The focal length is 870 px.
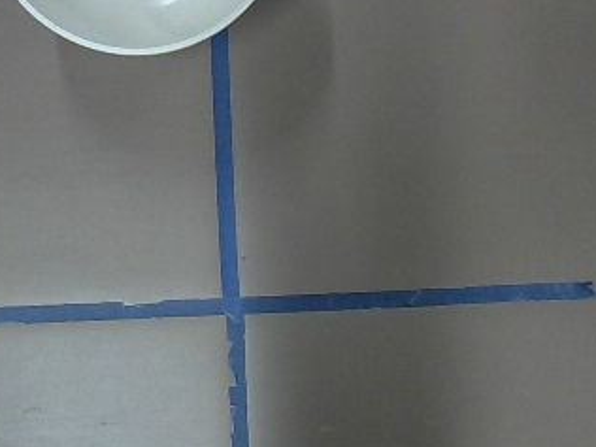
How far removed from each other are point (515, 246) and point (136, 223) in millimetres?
217

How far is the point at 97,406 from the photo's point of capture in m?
0.495

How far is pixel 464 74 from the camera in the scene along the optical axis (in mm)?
507

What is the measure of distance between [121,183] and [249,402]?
0.478 ft

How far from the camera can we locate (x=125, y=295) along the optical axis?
0.496 metres

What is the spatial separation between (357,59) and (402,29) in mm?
30

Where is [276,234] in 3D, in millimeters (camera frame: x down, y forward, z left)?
(7, 501, 13)

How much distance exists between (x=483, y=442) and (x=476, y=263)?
0.343ft

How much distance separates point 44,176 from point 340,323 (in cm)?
18.9

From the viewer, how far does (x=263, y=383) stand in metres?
0.500

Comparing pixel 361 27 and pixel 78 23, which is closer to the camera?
pixel 78 23

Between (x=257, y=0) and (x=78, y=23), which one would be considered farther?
(x=257, y=0)

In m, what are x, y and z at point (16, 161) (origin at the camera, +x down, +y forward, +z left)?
(-0.035, 0.493, 0.160)

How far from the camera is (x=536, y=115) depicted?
50.9cm

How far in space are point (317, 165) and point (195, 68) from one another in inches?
3.46

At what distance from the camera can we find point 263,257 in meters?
0.501

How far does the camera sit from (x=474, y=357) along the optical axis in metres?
0.506

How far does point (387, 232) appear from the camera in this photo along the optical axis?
50.4 cm

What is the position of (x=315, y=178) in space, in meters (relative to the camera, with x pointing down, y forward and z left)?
(-0.026, 0.502, -0.010)

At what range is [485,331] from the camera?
507 millimetres
